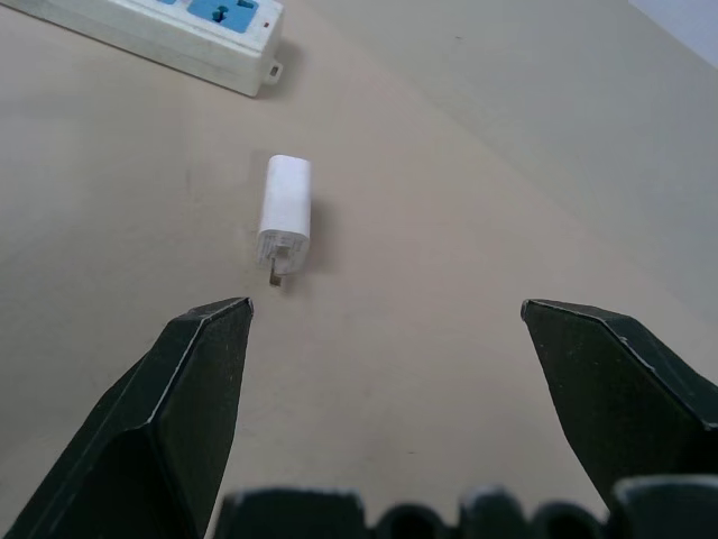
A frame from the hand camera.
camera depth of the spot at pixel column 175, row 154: 0.243 m
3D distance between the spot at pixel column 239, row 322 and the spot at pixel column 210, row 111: 0.213 m
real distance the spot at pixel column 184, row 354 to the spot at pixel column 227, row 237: 0.170 m
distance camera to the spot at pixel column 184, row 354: 0.067 m
